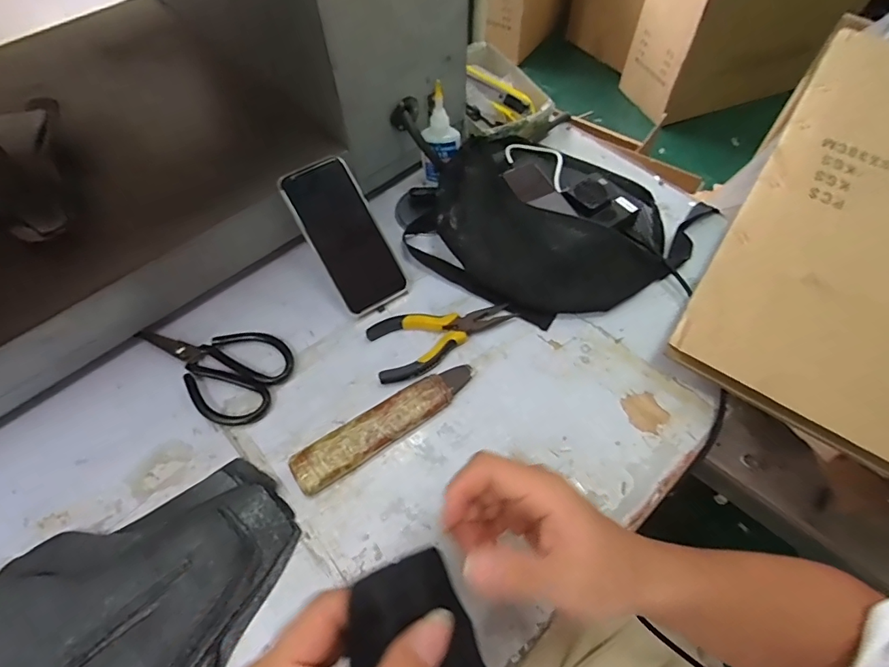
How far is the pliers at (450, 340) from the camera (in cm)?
49.6
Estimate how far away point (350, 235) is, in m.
0.502
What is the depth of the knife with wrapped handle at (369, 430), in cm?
44.6
